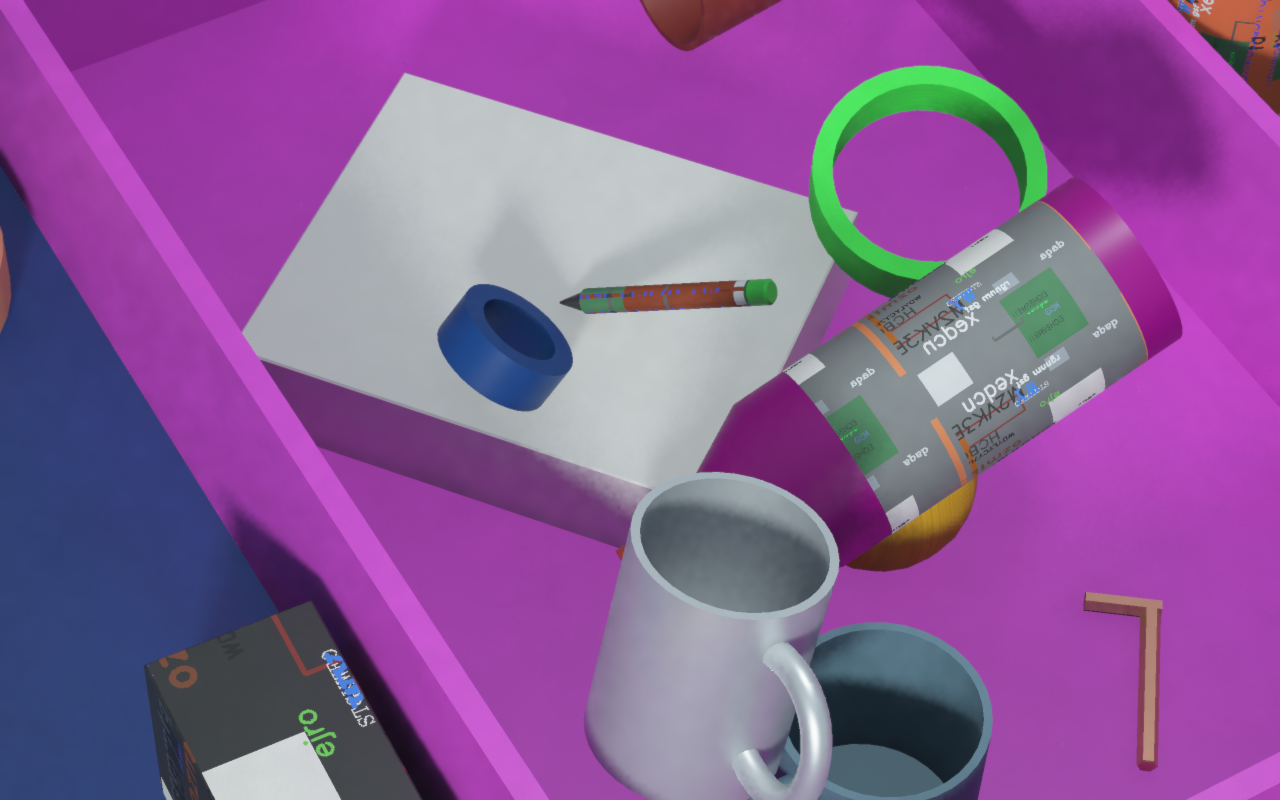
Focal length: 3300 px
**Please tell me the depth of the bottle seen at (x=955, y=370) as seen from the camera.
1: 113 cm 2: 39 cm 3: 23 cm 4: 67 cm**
1

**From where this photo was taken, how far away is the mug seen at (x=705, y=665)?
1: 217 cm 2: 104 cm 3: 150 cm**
2

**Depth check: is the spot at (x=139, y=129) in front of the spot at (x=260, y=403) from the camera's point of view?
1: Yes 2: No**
2

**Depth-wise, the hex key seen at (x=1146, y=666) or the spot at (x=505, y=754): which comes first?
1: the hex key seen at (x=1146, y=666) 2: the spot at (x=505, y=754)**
2

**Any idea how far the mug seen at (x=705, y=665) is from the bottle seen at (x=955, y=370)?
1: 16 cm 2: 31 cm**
1

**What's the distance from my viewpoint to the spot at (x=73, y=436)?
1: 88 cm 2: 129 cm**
2

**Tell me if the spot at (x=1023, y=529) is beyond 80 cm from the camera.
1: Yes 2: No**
1

